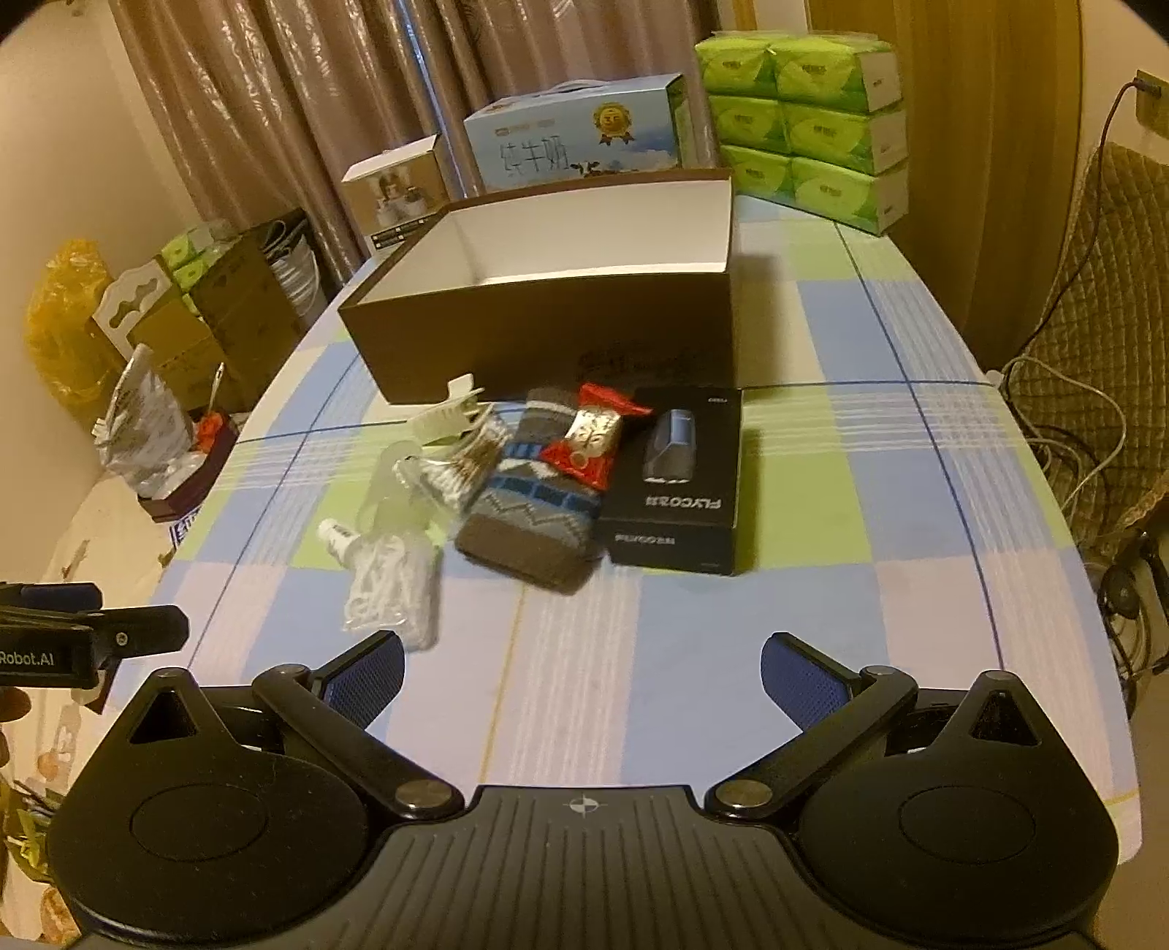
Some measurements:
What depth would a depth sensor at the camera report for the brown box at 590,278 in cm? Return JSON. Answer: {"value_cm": 36.0}
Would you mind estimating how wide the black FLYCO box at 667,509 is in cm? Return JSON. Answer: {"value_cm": 7.7}
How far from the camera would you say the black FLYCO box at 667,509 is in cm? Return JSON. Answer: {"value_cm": 31.1}
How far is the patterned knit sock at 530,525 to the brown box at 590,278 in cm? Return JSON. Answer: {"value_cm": 17.7}
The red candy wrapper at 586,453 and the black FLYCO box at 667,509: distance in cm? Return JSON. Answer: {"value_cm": 6.7}
